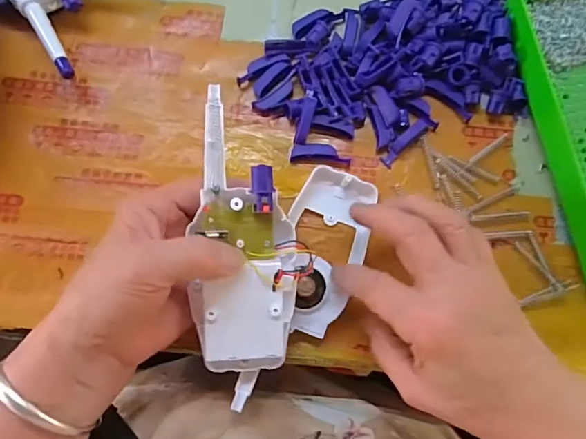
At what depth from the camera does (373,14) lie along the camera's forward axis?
0.36 metres

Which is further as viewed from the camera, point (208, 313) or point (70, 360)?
point (208, 313)

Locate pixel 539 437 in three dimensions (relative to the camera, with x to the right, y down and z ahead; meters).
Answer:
(0.130, 0.115, 0.256)

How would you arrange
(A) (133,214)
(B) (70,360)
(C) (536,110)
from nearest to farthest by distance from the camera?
(B) (70,360)
(A) (133,214)
(C) (536,110)

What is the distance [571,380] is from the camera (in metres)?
0.26

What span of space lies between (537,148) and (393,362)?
0.632ft

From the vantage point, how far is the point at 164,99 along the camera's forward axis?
0.36 meters

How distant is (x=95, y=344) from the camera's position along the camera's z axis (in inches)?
9.88

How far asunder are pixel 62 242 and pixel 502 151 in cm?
32.2

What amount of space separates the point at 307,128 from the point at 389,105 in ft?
0.20

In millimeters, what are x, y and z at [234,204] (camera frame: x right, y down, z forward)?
(-34, -9, 280)

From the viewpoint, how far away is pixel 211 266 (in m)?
0.26

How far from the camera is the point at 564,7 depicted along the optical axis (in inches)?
14.03

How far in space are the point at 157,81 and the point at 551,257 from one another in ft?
1.03

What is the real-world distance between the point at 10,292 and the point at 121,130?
5.33 inches

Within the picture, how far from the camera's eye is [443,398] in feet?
0.86

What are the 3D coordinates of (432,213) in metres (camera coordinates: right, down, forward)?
(0.082, -0.003, 0.284)

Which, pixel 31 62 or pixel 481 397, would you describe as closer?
pixel 481 397

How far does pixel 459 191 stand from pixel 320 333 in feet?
0.46

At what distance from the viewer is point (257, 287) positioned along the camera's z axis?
282 mm

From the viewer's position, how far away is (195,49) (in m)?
0.37

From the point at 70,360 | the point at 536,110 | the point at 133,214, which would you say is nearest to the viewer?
the point at 70,360
